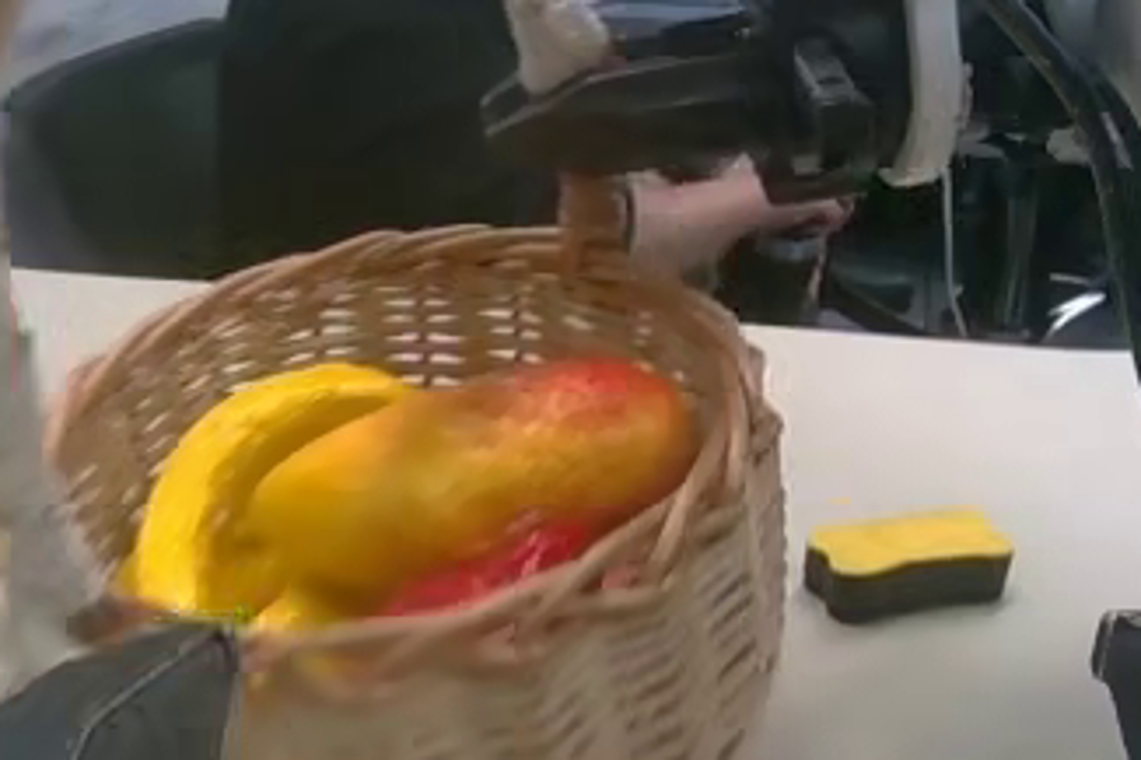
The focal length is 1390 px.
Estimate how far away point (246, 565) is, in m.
0.349
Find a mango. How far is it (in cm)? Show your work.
Location: (418, 488)
Opposite edges: (265, 540), (688, 404)
Size in the image = √((688 - 265)² + (540 - 404)²) = 444 px
Actual size ≈ 11.2 cm
Distance = focal length × actual size / size in the image = 1390 × 11.2 / 444 = 35.1 cm
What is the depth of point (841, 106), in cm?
31.2
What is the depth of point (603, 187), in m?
0.372
